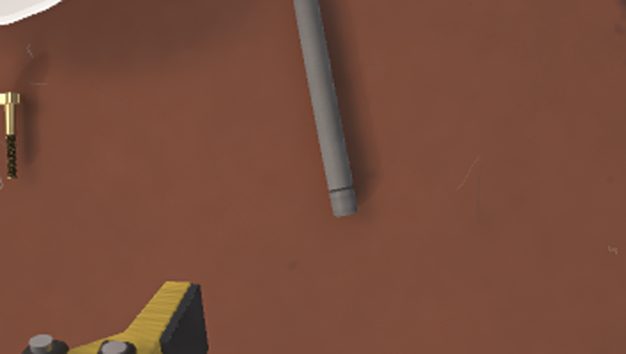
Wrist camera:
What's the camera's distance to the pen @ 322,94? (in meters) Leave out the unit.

0.279

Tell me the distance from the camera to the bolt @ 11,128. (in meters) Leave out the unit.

0.293

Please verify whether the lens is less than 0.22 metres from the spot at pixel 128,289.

Nope

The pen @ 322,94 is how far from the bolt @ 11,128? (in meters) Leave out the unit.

0.131

